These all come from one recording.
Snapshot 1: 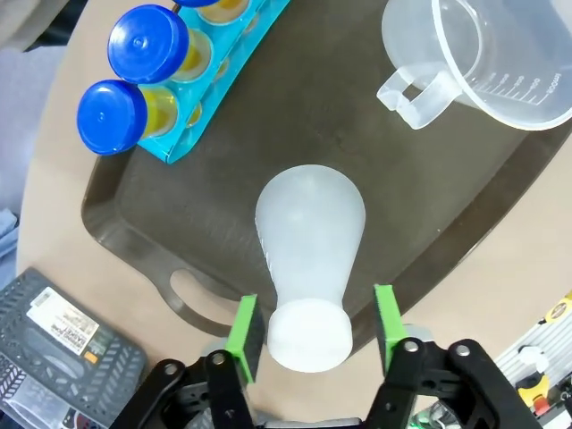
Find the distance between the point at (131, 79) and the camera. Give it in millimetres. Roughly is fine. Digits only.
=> 112
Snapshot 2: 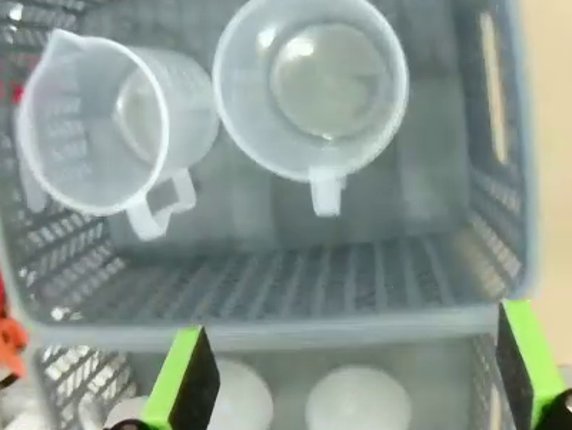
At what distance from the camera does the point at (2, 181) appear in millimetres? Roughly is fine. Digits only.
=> 284
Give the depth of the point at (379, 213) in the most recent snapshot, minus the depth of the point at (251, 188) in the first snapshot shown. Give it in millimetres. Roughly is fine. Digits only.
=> 114
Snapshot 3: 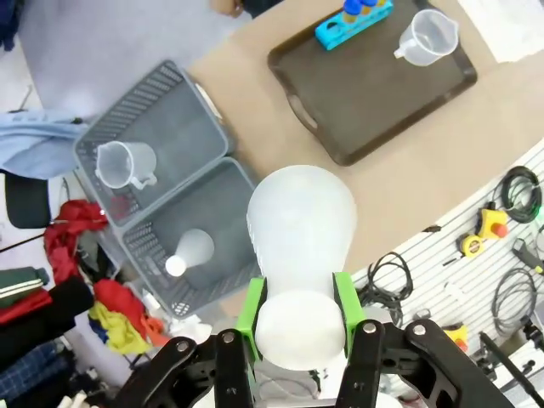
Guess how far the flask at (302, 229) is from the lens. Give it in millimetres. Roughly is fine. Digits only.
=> 164
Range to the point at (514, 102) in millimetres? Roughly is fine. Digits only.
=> 548
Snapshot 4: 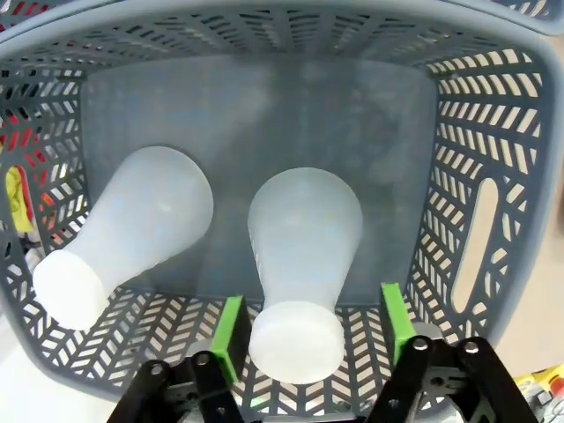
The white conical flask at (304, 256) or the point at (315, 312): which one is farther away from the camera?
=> white conical flask at (304, 256)
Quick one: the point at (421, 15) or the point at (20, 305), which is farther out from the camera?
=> point at (20, 305)
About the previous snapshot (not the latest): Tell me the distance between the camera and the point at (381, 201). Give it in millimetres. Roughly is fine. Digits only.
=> 642
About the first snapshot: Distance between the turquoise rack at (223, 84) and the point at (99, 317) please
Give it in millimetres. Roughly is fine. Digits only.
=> 323
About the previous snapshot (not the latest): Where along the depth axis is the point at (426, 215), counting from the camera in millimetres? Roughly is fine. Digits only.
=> 635
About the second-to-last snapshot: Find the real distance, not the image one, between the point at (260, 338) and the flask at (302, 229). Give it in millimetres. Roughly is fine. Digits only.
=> 67
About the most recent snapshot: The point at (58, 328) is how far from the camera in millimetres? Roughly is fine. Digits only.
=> 202
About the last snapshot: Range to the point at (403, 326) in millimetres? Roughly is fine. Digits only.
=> 110
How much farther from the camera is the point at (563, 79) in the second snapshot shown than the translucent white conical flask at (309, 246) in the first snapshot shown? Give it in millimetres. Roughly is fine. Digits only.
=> 169
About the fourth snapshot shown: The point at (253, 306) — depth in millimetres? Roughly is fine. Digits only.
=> 272
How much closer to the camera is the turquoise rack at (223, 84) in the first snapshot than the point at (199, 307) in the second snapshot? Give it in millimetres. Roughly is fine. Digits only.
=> 98
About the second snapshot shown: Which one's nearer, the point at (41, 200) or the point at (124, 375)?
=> point at (41, 200)
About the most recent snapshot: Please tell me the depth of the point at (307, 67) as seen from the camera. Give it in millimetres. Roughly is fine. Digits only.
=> 202
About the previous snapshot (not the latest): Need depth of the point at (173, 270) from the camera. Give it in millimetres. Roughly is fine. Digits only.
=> 564
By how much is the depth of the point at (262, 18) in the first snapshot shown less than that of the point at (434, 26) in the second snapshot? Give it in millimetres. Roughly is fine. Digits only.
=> 156
